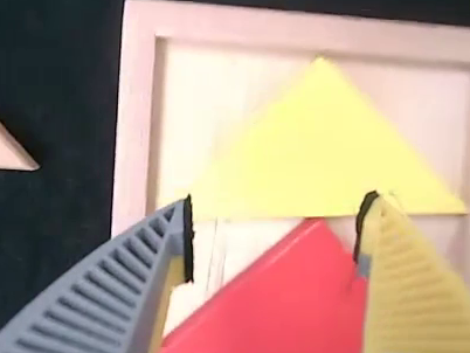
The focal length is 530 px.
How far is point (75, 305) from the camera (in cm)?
9.1
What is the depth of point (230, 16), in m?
0.156
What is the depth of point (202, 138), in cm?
15.9
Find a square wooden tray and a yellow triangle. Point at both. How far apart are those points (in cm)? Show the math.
Square wooden tray: at (202, 66), depth: about 15.6 cm
Yellow triangle: at (319, 147), depth: about 16.1 cm
Difference in the image plane: about 4.3 cm
Depth difference = 16.1 - 15.6 = 0.5 cm
Distance = sqrt(difference in the image plane^2 + depth difference^2) = sqrt(4.3^2 + 0.5^2) = 4.3 cm
